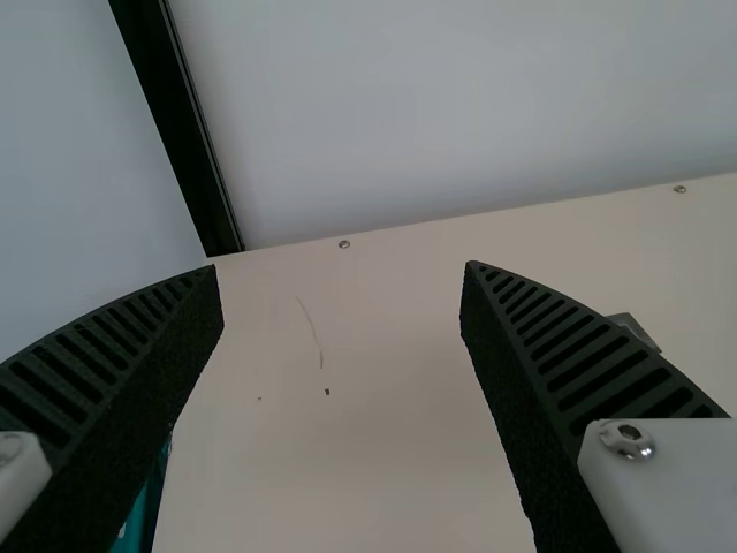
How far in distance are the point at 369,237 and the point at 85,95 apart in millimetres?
335

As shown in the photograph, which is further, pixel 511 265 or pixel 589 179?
pixel 589 179

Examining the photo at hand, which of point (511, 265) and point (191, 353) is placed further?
point (511, 265)

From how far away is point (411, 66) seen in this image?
1.606 feet

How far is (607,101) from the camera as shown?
0.55 m

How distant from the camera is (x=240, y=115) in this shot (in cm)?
49.2

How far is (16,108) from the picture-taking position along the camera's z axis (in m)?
0.45

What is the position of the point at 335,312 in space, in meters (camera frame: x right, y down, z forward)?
(-0.033, 0.044, 0.456)

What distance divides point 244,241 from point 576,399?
21.29 inches

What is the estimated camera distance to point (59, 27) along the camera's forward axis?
1.366 ft

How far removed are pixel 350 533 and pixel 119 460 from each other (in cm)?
25.9

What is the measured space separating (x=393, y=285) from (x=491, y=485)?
0.728ft

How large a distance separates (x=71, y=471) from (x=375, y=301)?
0.40 m

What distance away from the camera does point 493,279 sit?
12.1cm

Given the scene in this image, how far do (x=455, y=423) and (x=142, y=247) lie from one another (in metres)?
0.45

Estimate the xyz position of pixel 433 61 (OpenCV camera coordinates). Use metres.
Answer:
(0.071, -0.228, 0.490)

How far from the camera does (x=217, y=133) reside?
49.9 cm

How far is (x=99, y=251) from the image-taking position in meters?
0.57

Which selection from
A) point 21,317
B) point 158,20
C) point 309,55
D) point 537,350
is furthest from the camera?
point 21,317

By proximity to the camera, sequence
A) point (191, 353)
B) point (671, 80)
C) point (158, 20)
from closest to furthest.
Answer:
point (191, 353)
point (158, 20)
point (671, 80)

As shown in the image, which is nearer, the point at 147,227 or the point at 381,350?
the point at 381,350

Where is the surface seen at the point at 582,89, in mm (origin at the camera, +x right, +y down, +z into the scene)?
(257, -217, 537)

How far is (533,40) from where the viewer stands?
19.45 inches
